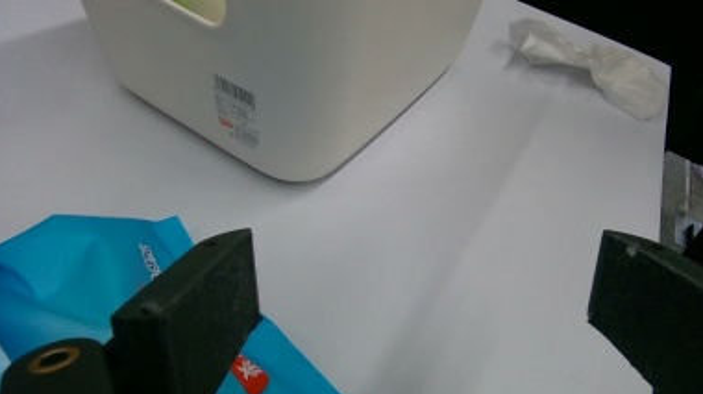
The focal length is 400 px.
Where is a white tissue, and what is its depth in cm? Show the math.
Pixel: (635, 91)
Opposite edges: (511, 22), (664, 101)
Apparent span = sqrt((664 - 511)^2 + (101 - 22)^2) = 172 px
Actual span ≈ 17.2 cm
Distance from the camera = focal length * actual span / apparent span = 400 * 17.2 / 172 = 40.0 cm
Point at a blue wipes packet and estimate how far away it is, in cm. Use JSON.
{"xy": [78, 263], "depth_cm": 11.8}
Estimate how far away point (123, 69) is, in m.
0.229
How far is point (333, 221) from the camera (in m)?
0.231
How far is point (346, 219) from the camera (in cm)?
23.3
